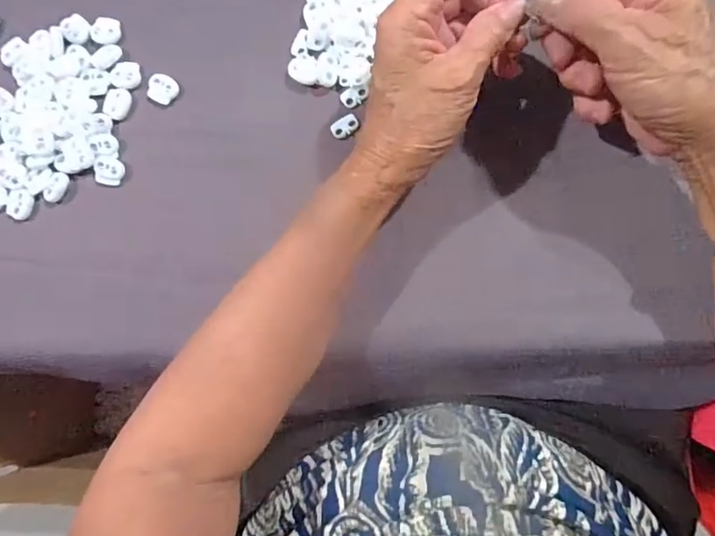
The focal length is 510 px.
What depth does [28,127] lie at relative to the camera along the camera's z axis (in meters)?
0.361

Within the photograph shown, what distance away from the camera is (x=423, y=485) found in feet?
1.006

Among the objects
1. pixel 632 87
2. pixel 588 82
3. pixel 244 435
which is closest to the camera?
pixel 632 87

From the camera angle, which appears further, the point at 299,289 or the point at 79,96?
the point at 79,96

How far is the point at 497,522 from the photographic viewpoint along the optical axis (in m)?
0.283

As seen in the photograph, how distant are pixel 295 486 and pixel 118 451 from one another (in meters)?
0.136

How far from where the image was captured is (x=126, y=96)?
1.208 feet

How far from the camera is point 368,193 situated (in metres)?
0.275

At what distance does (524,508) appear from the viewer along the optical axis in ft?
0.962

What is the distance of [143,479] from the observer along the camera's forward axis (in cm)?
27.5

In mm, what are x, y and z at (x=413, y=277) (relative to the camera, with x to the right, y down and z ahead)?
(37, 6, 337)

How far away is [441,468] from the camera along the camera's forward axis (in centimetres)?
32.4

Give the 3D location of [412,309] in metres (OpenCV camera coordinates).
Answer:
(0.037, 0.028, 0.341)

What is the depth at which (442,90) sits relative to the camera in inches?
10.19

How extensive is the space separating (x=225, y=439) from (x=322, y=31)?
266mm

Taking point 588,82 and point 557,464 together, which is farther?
point 557,464

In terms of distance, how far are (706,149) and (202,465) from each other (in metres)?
0.311

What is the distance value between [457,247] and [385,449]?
145mm

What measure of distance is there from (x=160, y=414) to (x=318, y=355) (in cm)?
9.5

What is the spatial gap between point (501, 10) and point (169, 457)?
0.303 m

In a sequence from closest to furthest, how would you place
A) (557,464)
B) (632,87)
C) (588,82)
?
(632,87), (588,82), (557,464)

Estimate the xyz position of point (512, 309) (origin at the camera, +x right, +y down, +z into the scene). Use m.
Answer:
(0.103, 0.027, 0.334)

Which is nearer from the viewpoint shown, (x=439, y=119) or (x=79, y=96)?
(x=439, y=119)
